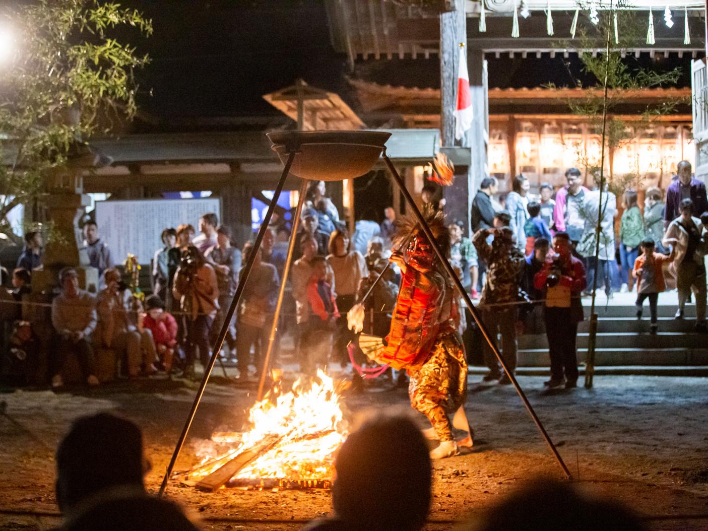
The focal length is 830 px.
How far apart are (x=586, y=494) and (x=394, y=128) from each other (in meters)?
16.2

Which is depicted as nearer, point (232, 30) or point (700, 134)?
point (700, 134)

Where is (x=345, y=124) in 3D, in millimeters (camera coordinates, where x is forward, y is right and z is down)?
(15933, -163, -2709)

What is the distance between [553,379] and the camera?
10662mm

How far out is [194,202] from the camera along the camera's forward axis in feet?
53.7

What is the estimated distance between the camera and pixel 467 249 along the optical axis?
1386 centimetres

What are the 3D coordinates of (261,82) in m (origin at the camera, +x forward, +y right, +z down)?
(22.08, -2.44, -4.85)

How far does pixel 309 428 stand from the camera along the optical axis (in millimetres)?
7404

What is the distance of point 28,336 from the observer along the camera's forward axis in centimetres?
1141

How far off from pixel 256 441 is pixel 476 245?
5.16m

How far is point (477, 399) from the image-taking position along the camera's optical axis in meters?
10.1

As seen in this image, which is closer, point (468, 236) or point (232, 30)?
point (468, 236)

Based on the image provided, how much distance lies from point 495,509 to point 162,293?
40.7 ft

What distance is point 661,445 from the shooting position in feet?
24.3

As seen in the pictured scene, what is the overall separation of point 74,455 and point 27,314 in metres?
9.58

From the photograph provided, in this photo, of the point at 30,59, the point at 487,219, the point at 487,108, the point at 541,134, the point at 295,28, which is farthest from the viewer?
the point at 295,28

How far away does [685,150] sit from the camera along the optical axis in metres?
19.0

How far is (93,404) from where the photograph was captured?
997 centimetres

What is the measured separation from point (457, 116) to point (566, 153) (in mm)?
5989

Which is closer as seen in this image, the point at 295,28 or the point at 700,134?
the point at 700,134

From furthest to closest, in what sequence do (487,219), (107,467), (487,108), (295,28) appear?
(295,28), (487,108), (487,219), (107,467)

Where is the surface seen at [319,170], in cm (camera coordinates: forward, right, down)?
(602, -25, -69)

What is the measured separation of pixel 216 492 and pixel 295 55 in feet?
57.9
